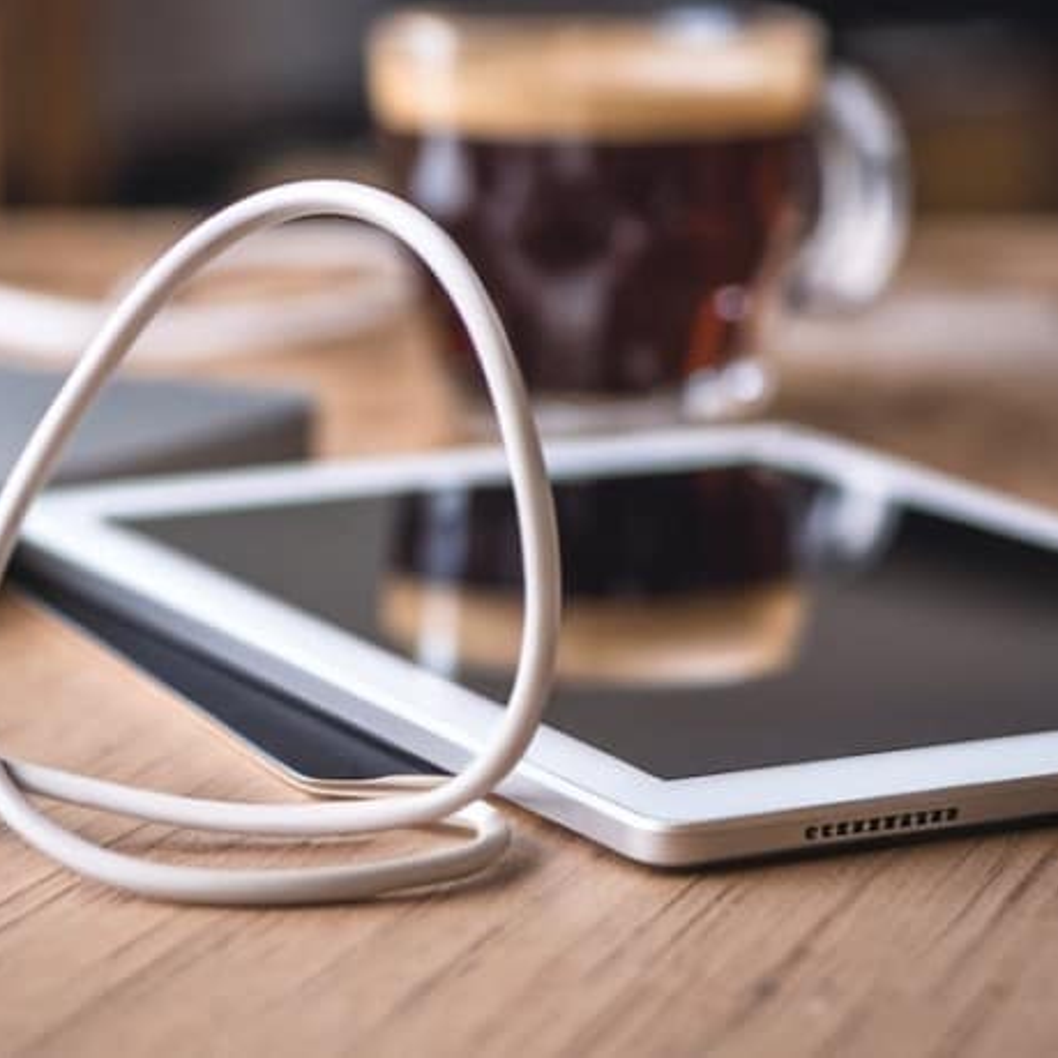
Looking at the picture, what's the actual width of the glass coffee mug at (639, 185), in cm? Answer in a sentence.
The glass coffee mug at (639, 185) is approximately 11.7 cm in width.
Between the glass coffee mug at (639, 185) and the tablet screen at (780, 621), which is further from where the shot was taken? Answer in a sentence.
From the camera's viewpoint, the farther of the tablet screen at (780, 621) and the glass coffee mug at (639, 185) is the glass coffee mug.
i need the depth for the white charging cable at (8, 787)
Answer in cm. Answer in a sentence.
The depth of the white charging cable at (8, 787) is 58.0 cm.
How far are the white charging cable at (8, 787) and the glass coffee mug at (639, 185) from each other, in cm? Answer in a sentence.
Measured point to point, the white charging cable at (8, 787) and the glass coffee mug at (639, 185) are 33.4 cm apart.
